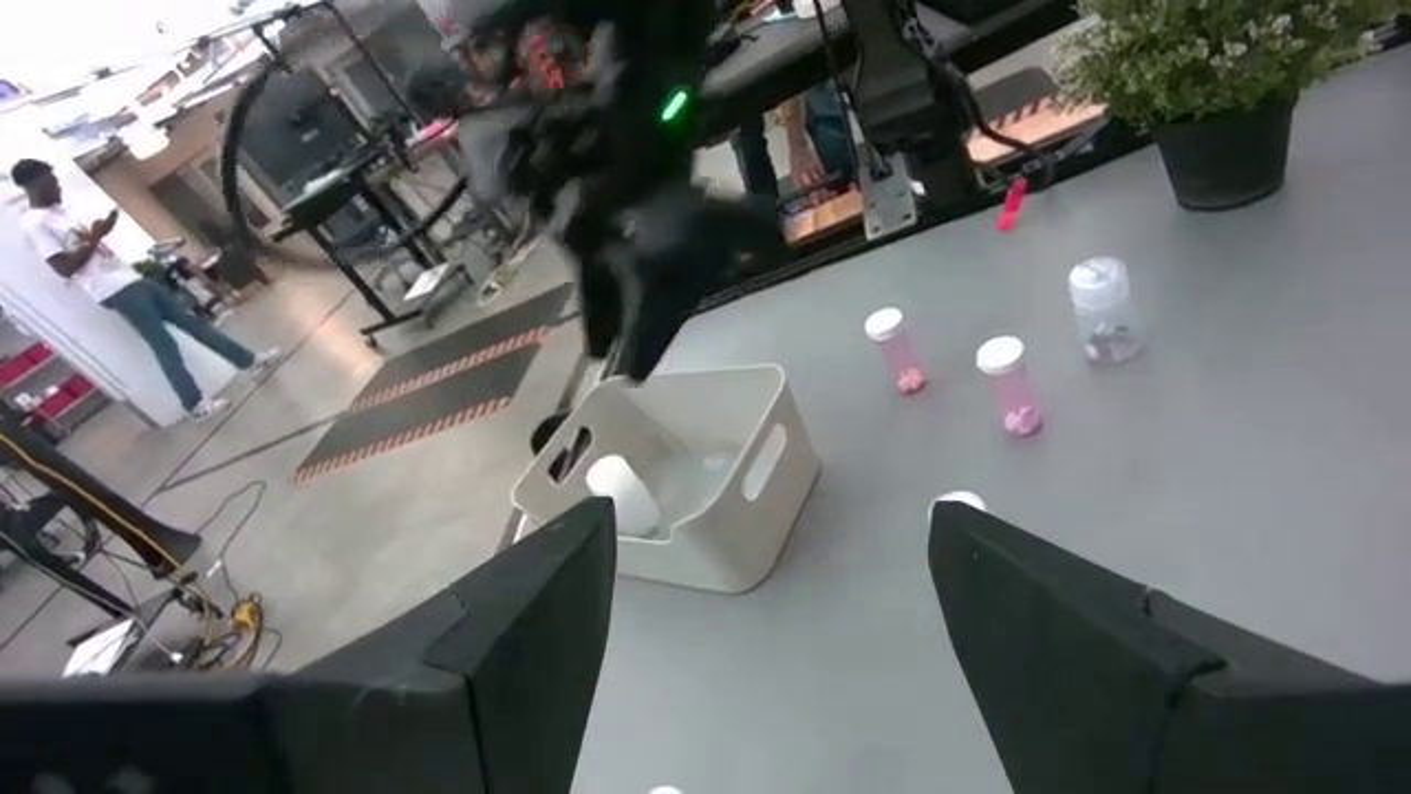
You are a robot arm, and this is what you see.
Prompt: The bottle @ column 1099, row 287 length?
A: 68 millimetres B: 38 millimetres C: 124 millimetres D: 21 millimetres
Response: A

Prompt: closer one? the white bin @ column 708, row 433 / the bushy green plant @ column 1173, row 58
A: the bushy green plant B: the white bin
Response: A

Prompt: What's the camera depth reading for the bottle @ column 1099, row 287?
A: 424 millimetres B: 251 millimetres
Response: A

